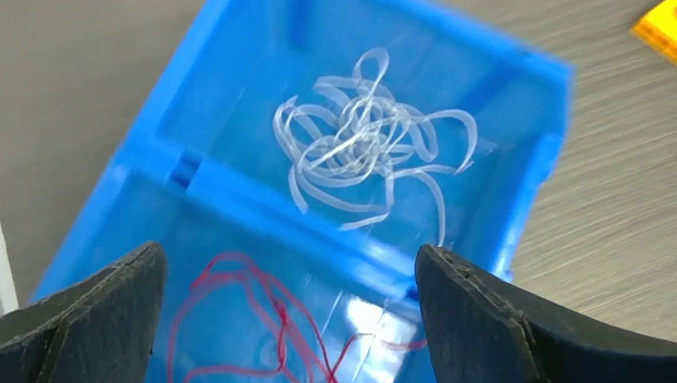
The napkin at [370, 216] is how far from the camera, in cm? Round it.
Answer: not in the image
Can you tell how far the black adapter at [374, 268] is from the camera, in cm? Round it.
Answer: no black adapter in this image
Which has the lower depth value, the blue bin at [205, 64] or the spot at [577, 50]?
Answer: blue bin at [205, 64]
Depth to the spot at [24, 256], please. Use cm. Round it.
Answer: 33
